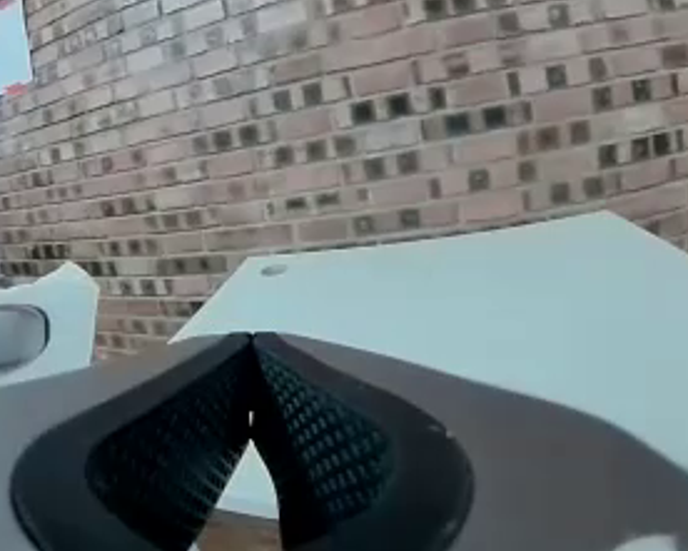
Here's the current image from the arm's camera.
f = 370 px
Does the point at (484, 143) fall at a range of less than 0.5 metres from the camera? no
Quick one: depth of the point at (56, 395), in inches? From where the picture was taken, the point at (56, 395) is about 2.5 inches away.
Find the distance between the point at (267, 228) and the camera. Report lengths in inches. The point at (267, 228) lies at roughly 33.8 inches from the camera.
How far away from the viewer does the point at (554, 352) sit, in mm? The camera is separated from the point at (554, 352) by 460 millimetres.
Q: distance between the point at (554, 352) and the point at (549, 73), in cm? Taking depth into account, the point at (554, 352) and the point at (549, 73) are 54.5 centimetres apart.
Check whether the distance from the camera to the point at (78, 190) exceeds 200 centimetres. no
